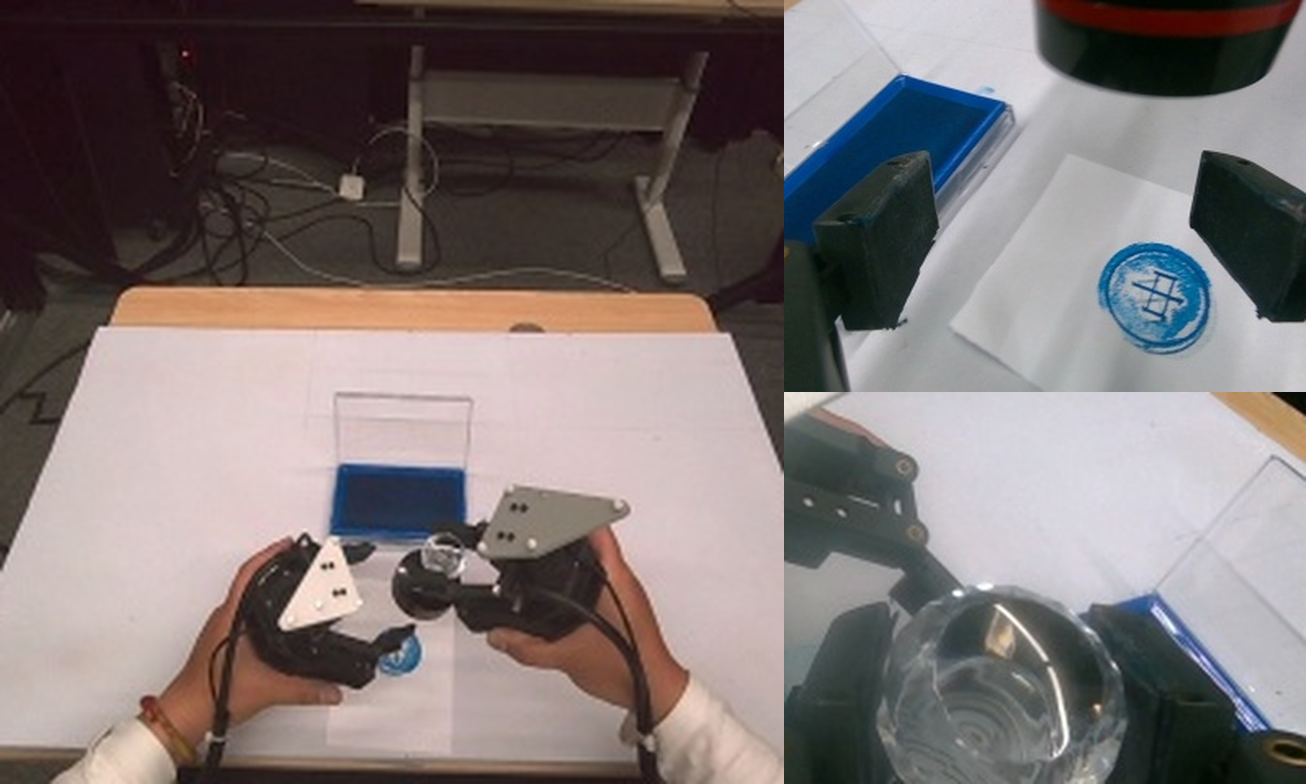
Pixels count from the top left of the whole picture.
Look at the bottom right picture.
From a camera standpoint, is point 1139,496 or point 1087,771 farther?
point 1139,496

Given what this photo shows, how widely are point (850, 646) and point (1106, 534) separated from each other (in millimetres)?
297

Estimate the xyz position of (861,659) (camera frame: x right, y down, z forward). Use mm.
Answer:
(-26, 10, 81)

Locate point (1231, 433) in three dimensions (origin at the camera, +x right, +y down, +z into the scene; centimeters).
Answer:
(13.8, -11.6, 49.3)

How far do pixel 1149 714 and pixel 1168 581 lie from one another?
280mm

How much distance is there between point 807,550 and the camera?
181 mm

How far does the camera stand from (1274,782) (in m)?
0.07

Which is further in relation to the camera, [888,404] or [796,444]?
[888,404]

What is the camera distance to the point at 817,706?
0.07 metres

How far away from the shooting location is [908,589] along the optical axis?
188mm

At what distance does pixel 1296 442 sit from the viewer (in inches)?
21.31

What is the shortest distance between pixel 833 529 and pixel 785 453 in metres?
0.03

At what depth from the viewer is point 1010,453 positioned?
1.351 ft

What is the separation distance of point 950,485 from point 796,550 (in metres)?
0.20

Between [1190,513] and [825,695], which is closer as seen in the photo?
[825,695]

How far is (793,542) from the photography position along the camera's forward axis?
0.578 feet

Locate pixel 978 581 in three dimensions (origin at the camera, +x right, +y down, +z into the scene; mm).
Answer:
(-37, -4, 320)

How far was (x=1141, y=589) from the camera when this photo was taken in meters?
0.34

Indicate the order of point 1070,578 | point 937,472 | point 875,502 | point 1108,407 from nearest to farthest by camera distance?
point 875,502 → point 1070,578 → point 937,472 → point 1108,407

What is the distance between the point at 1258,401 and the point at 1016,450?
0.28 m

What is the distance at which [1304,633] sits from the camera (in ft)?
1.15

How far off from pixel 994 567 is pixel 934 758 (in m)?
0.26

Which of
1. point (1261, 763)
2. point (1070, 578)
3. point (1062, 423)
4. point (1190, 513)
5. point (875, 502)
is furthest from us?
point (1062, 423)
